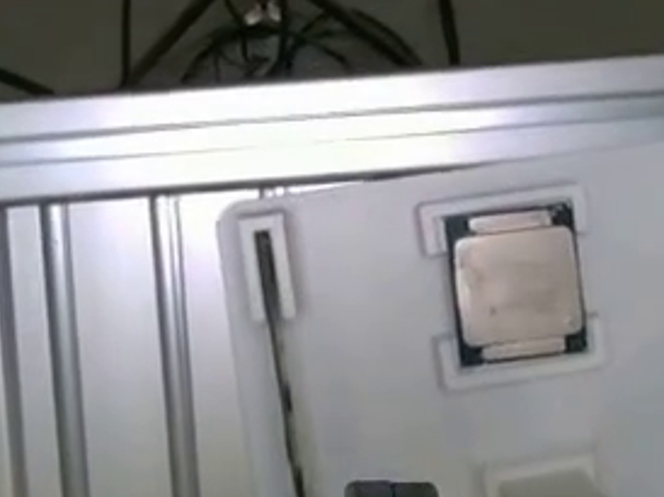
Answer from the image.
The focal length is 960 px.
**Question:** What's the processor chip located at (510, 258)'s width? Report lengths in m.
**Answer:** 0.044 meters

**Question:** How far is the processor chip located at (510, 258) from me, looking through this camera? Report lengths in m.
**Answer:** 0.325 meters

